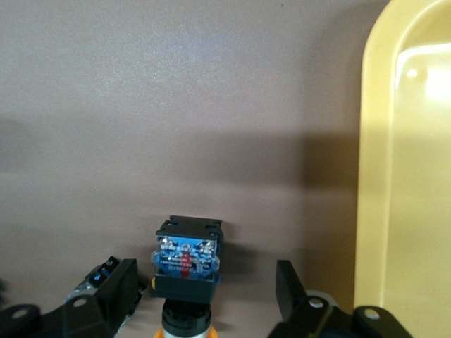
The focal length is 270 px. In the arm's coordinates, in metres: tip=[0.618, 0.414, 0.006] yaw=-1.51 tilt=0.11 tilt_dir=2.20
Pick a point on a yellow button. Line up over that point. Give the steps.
Yellow button: pixel (153, 283)
Where the gripper would land: (209, 269)
Offset right in the picture ≈ -0.027 m
Offset up in the picture ≈ 0.001 m
Picture right, in the arm's axes = (cos(yaw), sin(yaw)) = (cos(-1.51), sin(-1.51)) = (0.061, -0.998)
Picture up, in the arm's axes = (-sin(yaw), cos(yaw)) = (0.998, 0.061)
Move = offset right · picture right + offset up · picture up = -0.027 · (0.061, -0.998) + 0.001 · (0.998, 0.061) = (-0.001, 0.027) m
New position = tip + move = (0.618, 0.414) + (-0.001, 0.027) = (0.617, 0.441) m
Distance to move = √((-0.001)² + 0.027²) = 0.027 m
Already lined up (within 0.02 m)? 0.027 ≥ 0.02, so no
